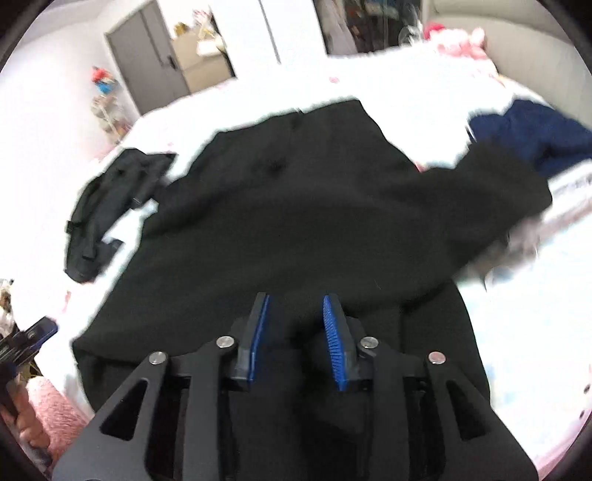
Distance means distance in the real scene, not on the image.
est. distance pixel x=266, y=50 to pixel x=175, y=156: 1629 mm
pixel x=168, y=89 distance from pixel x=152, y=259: 2837 mm
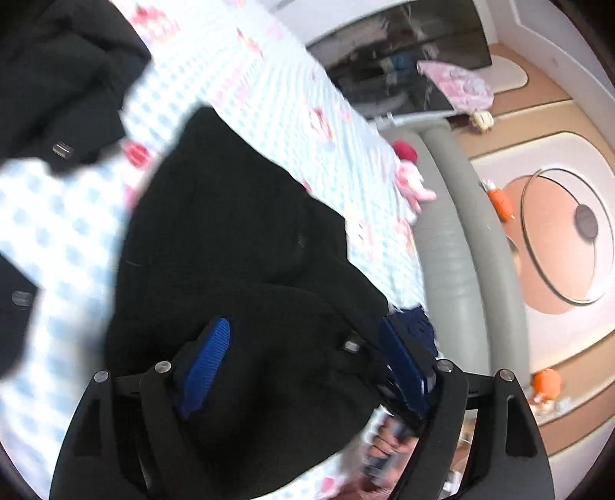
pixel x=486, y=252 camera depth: 782 mm
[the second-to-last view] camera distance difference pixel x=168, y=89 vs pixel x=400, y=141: 1600 mm
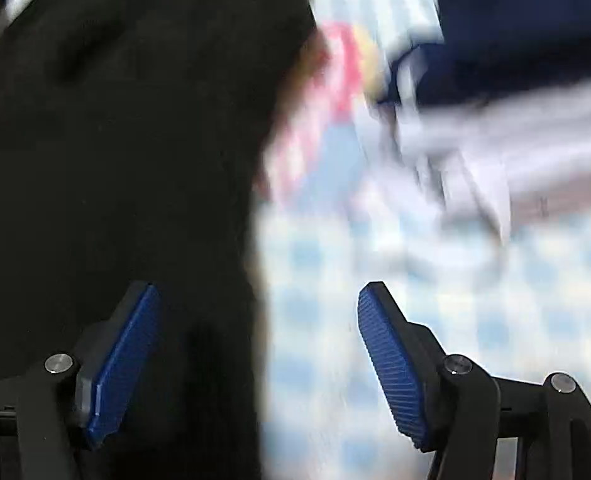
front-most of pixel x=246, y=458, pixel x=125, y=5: Pixel x=246, y=458
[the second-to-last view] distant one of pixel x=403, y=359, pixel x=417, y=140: Pixel x=417, y=140
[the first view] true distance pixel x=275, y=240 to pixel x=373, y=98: 500 mm
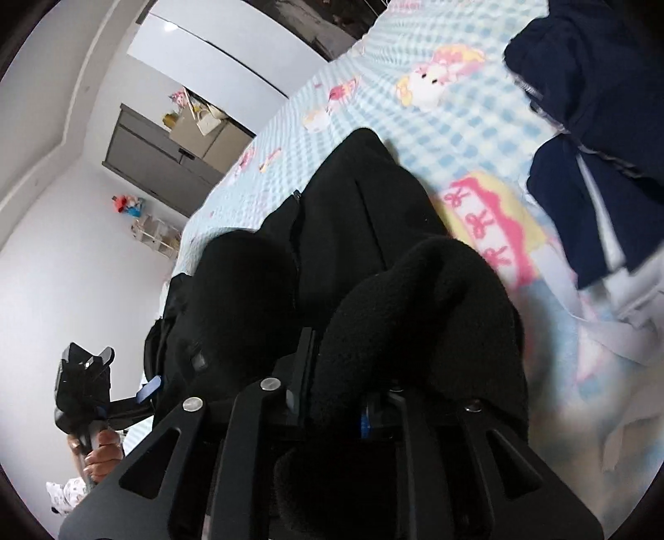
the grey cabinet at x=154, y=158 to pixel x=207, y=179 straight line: 751 mm
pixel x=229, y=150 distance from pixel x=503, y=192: 2233 mm
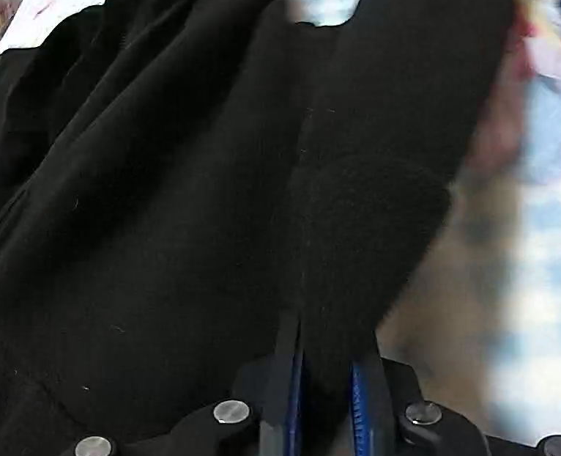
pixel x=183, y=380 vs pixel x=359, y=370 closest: Pixel x=359, y=370
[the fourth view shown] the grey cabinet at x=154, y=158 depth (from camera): 2165 mm
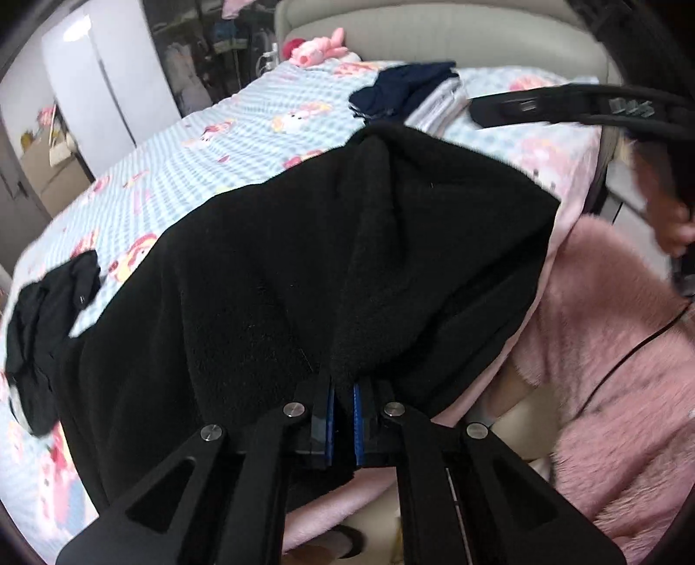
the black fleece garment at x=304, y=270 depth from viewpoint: 138 mm
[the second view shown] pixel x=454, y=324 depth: 759 mm
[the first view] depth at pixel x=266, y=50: 1366 mm
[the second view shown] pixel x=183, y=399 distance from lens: 61 mm
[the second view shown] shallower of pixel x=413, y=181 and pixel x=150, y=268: Pixel x=150, y=268
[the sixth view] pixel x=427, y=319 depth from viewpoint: 112 mm
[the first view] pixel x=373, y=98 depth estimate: 470 mm
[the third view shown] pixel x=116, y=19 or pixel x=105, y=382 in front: Pixel x=105, y=382
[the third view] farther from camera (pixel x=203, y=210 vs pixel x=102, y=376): Pixel x=203, y=210
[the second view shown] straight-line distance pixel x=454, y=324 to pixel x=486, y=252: 338 mm
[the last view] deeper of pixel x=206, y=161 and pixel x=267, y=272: Pixel x=206, y=161
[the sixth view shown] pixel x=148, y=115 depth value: 1189 mm
